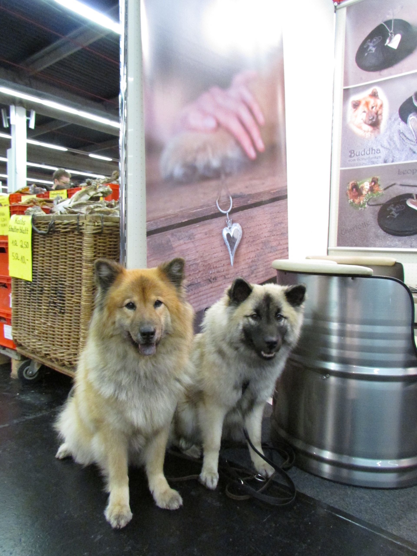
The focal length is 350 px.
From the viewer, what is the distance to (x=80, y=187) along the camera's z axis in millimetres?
2654

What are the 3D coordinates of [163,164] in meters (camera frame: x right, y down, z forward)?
(-0.24, -0.60, 1.88)

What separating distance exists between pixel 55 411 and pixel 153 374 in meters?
1.13

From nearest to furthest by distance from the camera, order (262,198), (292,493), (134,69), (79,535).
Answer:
(79,535), (292,493), (134,69), (262,198)

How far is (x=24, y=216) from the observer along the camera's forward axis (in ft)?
7.32

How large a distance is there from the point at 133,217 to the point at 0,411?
140cm

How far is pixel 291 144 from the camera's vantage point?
2.59m

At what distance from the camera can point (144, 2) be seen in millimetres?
1757

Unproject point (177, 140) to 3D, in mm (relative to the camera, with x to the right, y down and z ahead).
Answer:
(-167, -745, 1920)

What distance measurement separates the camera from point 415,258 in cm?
249

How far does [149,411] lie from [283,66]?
2440mm

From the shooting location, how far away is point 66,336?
2.09 metres

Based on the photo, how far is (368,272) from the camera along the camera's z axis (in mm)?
1479

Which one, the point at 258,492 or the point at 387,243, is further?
the point at 387,243

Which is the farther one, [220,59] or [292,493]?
[220,59]

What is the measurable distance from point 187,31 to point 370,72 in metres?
1.49

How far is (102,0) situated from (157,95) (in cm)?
353

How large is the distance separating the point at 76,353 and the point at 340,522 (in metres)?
1.55

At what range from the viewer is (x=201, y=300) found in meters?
2.09

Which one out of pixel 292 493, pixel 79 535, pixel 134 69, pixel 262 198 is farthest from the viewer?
pixel 262 198

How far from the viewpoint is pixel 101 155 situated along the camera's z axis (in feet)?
43.2

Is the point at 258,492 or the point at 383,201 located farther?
the point at 383,201

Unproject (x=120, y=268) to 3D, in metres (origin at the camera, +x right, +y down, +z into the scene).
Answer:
(-0.33, -0.04, 1.33)
